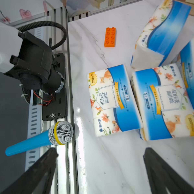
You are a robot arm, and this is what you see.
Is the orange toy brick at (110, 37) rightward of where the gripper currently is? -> Yes.
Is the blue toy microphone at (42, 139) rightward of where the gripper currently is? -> No.
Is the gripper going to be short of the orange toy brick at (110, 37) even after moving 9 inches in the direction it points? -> Yes.
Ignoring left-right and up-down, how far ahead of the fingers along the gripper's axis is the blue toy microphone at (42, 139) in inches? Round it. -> 5 inches.
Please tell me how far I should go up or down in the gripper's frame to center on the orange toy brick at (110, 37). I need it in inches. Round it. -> Up 3 inches.
